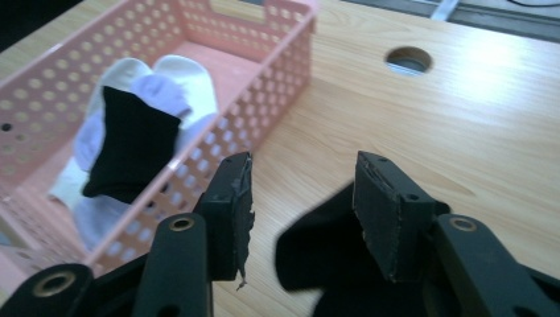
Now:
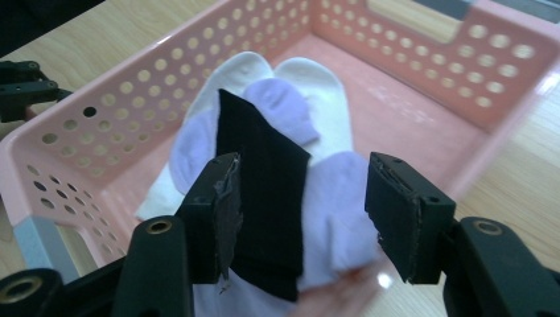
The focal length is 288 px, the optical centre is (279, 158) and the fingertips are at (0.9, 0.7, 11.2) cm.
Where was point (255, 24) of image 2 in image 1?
[129, 36]
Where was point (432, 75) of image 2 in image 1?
[267, 49]
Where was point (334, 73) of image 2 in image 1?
[199, 62]
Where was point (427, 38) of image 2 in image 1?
[252, 23]
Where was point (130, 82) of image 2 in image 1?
[23, 89]
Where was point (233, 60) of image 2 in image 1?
[116, 66]
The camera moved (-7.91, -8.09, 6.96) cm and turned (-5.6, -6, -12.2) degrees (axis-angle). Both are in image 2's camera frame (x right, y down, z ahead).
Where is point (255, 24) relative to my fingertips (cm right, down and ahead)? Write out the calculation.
Same point in image 1: (129, 36)
Lens distortion: small
Without the rotation = (129, 36) rotated by (5.6, 6, 12.2) degrees = (190, -19)
Disparity in x = 190 - 255 = -65 px
Pixels from centre = 190 - 279 = -89 px
Depth = (focal length * move right - pixels from centre * move ahead) / disparity = (288 * (-7.91) - (-89) * 6.96) / (-65) = (-2278.08 - (-619.44)) / (-65) = -1658.64 / (-65) = 25.5 cm
Right of the camera = (x - centre x) * depth / focal length = (255 - 279) * 25.5 / 288 = -2.1 cm
Down from the camera = (y - centre y) * depth / focal length = (24 - 158) * 25.5 / 288 = -11.9 cm
Offset = (right, down, depth) - fingertips = (-2.1, -11.9, 25.5) - (0.9, 0.7, 11.2) = (-3.0, -12.6, 14.3) cm
Is that point where the fingertips would close? no
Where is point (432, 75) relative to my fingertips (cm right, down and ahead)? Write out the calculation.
Same point in image 1: (267, 49)
Lens distortion: small
Without the rotation = (267, 49) rotated by (5.6, 6, 12.2) degrees = (325, 18)
Disparity in x = 325 - 432 = -107 px
Pixels from centre = 325 - 279 = 46 px
Depth = (focal length * move right - pixels from centre * move ahead) / disparity = (288 * (-7.91) - 46 * 6.96) / (-107) = (-2278.08 - 320.16) / (-107) = -2598.24 / (-107) = 24.3 cm
Right of the camera = (x - centre x) * depth / focal length = (432 - 279) * 24.3 / 288 = 12.9 cm
Down from the camera = (y - centre y) * depth / focal length = (75 - 158) * 24.3 / 288 = -7.0 cm
Offset = (right, down, depth) - fingertips = (12.9, -7.0, 24.3) - (0.9, 0.7, 11.2) = (12.0, -7.7, 13.1) cm
Is that point where the fingertips would close? no
